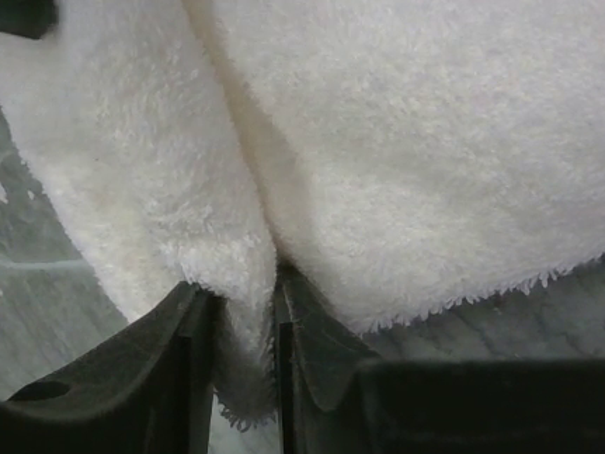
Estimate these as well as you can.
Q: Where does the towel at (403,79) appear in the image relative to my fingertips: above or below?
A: Above.
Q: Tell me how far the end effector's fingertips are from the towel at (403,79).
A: Roughly 67 millimeters.
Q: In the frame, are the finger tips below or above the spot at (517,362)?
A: Above.
